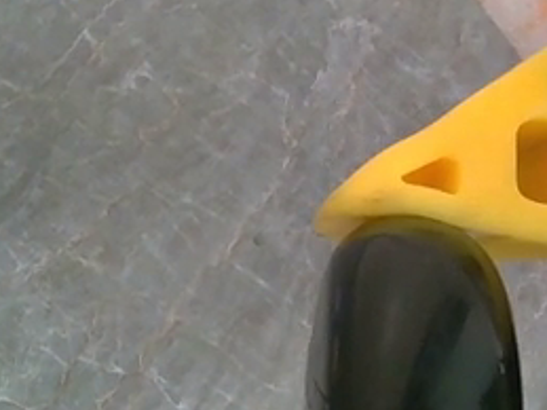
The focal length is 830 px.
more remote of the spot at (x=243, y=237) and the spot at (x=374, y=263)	The spot at (x=243, y=237)
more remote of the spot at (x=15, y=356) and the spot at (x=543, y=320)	The spot at (x=543, y=320)
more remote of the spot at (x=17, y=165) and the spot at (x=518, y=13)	The spot at (x=518, y=13)
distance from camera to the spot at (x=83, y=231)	38 centimeters
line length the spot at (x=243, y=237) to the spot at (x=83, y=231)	8 centimeters
